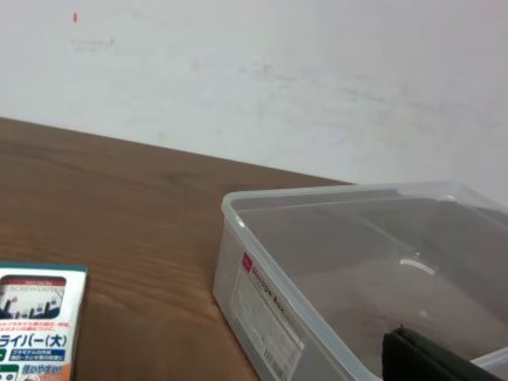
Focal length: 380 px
Operator: Does the container near [353, 262] have to be shifted right or left in the frame to come in line with the gripper?
Robot: left
Operator: Give the sideways direction in the photo in which the box near [25, 306] must be moved to align with the gripper.
Robot: right
Operator: Tell me whether the box near [25, 306] has to head closer to the camera or farther from the camera to reach the container near [353, 262].
Robot: farther
